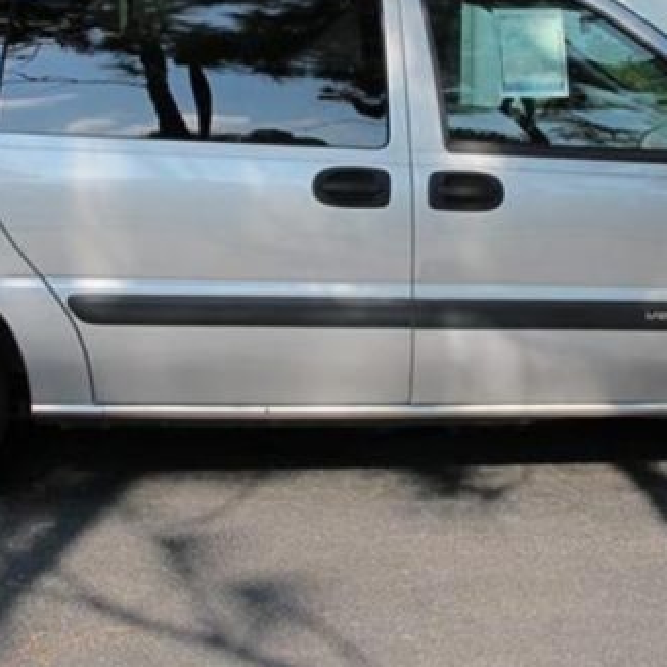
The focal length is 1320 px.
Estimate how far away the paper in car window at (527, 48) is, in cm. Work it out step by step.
Edges: (531, 7), (531, 99)
Actual size ≈ 30.8 cm
Apparent size = 99 - 7 = 92 px
Distance from the camera = focal length × actual size / apparent size = 1320 × 30.8 / 92 = 441.9 cm
